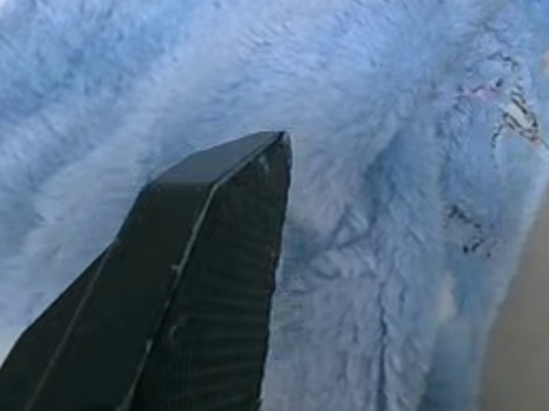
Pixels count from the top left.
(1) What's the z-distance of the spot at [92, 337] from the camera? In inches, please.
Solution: Roughly 2.7 inches.
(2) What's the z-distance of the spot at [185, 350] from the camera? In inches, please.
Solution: Roughly 2.8 inches.
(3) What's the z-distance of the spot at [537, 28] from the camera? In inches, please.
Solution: Roughly 7.1 inches.
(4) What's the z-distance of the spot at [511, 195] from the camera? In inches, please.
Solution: Roughly 6.6 inches.
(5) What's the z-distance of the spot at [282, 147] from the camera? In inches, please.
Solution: Roughly 4.3 inches.
